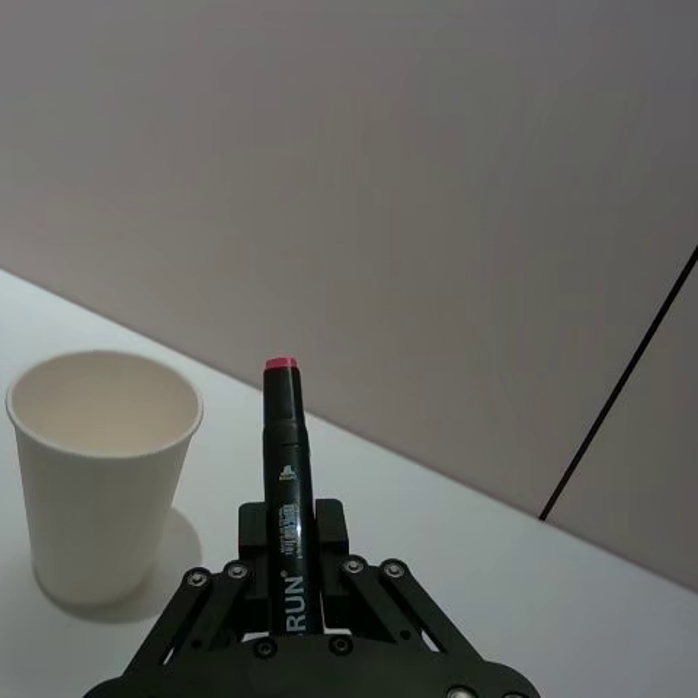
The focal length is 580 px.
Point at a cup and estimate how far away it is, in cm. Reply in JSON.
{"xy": [98, 466], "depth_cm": 24.0}
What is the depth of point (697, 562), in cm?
40.4
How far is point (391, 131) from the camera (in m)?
0.385
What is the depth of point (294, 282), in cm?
46.1
